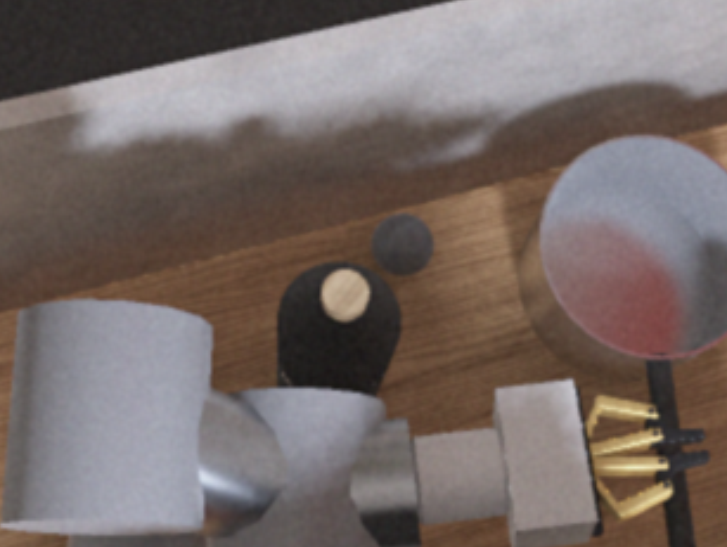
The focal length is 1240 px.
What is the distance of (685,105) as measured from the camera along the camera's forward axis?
1282mm

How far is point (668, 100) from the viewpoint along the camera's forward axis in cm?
125.1

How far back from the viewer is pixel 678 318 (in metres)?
1.136

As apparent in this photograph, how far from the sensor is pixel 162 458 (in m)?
0.645

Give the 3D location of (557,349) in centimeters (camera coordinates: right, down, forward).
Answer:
(17.5, 6.8, 110.3)

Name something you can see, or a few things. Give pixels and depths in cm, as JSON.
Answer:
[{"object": "ball", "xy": [401, 245], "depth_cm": 108.4}, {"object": "pot", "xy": [642, 273], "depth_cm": 114.6}, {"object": "bottle", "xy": [337, 330], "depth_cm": 82.8}]

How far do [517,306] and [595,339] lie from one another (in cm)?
13.3

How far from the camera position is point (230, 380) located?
1.097m

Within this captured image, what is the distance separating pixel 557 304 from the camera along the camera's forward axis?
3.355ft

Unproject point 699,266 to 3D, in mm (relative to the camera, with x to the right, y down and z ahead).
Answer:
(319, -8, 1152)

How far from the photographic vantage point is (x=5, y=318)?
110.0 cm

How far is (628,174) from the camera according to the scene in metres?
1.140
